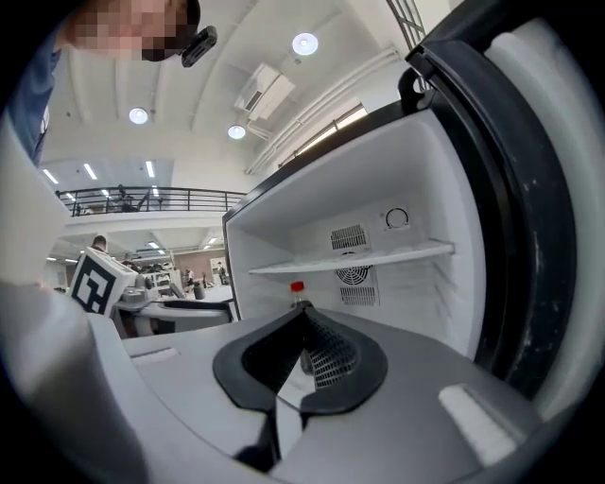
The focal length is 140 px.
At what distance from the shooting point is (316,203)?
257 mm

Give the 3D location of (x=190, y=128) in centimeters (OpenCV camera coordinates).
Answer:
(-369.3, -355.9, 319.4)

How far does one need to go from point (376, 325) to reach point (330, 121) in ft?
15.260

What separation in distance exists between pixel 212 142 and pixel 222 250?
4213 millimetres

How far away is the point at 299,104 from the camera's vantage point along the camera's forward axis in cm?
319.0

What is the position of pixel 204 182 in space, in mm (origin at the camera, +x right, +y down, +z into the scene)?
(-3199, -1762, 3878)

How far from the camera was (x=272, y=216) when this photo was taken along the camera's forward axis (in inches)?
11.46

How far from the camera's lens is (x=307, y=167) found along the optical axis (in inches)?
6.02

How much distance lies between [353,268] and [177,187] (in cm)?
512.4

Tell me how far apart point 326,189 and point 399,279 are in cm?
23.6

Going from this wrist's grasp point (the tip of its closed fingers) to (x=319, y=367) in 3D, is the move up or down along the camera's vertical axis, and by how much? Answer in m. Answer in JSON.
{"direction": "down", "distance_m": 0.036}

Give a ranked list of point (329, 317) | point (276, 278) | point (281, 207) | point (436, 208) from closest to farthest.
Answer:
point (329, 317) < point (436, 208) < point (281, 207) < point (276, 278)

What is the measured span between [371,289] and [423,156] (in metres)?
0.278

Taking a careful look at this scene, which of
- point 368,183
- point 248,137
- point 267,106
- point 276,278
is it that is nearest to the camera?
point 368,183

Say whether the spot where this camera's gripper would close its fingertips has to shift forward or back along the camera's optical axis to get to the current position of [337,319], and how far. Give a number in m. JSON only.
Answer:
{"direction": "back", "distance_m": 0.021}

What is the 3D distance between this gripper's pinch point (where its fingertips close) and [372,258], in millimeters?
100

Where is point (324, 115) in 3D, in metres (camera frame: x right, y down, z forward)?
(0.537, -3.260, 3.118)

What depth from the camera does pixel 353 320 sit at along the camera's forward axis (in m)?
0.081

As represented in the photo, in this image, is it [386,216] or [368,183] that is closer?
[368,183]

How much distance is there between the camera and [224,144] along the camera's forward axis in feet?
14.154

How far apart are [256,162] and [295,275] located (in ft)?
17.372

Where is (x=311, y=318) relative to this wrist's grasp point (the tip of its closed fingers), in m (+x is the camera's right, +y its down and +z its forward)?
(0.012, 0.002, -0.016)

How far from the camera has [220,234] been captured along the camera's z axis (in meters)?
4.976

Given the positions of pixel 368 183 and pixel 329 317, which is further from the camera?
pixel 368 183

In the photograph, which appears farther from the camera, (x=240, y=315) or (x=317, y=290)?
(x=317, y=290)

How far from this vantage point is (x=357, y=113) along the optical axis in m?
2.836

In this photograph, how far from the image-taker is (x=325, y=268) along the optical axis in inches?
7.38
